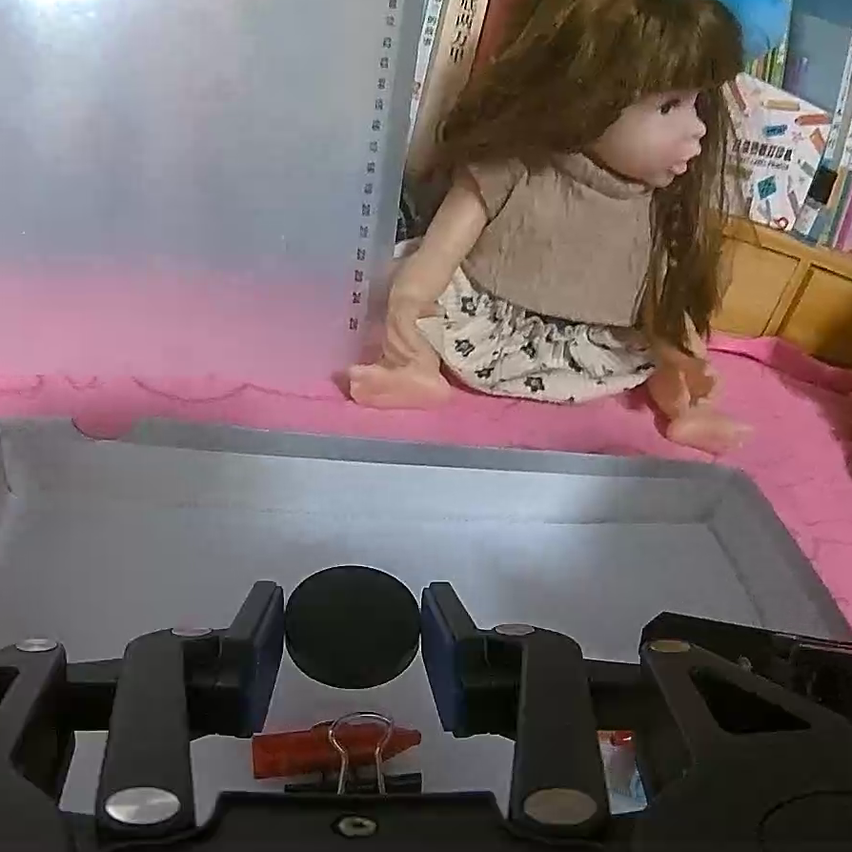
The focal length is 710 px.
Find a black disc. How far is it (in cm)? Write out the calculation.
Location: (352, 620)
Endpoints: (352, 566), (352, 688)
Size in the image = 688 - 566 = 122 px
Physical size: about 2.9 cm
Distance = focal length * physical size / size in the image = 710 * 2.9 / 122 = 16.9 cm
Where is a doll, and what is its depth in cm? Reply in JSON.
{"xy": [563, 273], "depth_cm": 33.3}
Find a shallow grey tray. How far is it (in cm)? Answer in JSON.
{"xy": [87, 543], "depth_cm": 21.4}
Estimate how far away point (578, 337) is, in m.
0.368
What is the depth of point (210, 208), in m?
0.292
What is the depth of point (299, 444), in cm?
23.6
